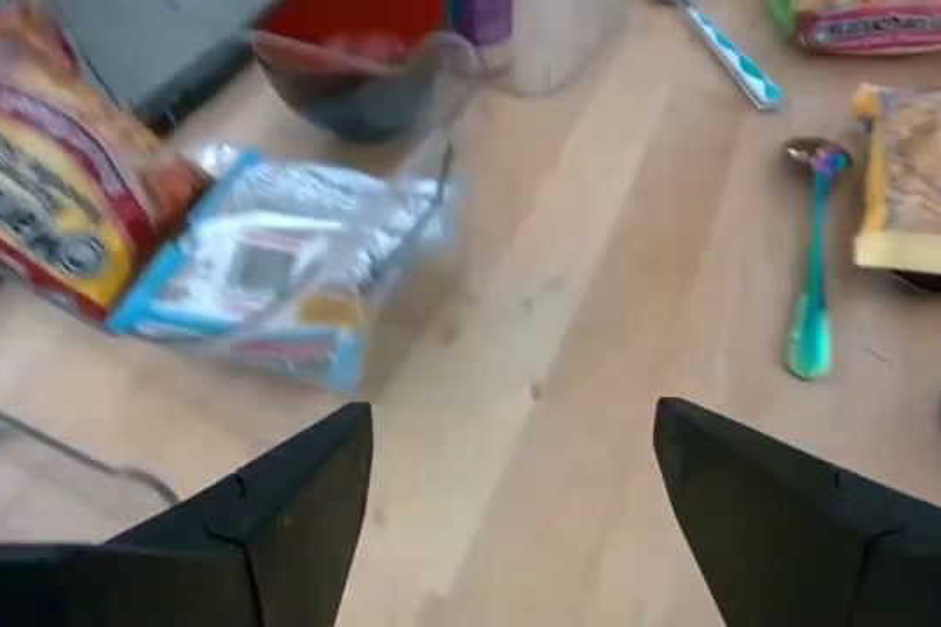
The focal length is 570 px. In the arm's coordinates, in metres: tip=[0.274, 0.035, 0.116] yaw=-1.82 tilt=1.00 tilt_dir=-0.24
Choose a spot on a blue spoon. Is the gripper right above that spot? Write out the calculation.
Blue spoon: pixel (814, 154)
Going straight down, the gripper lands at: (493, 572)
Gap right in the picture ≈ 0.186 m
Gap up in the picture ≈ 0.211 m
Picture right, in the arm's axes = (cos(yaw), sin(yaw)) = (cos(-1.82), sin(-1.82)) = (-0.247, -0.969)
Picture up, in the arm's axes = (-sin(yaw), cos(yaw)) = (0.969, -0.247)
Move = gap right * picture right + gap up * picture up = 0.186 * (-0.247, -0.969) + 0.211 * (0.969, -0.247) = (0.159, -0.232) m
Goal = tip + move = (0.274, 0.035) + (0.159, -0.232) = (0.433, -0.197) m
Length of the move = sqrt(0.159^2 + (-0.232)^2) = 0.281 m
Lined up (within 0.02 m)? 0.281 >= 0.02, so no
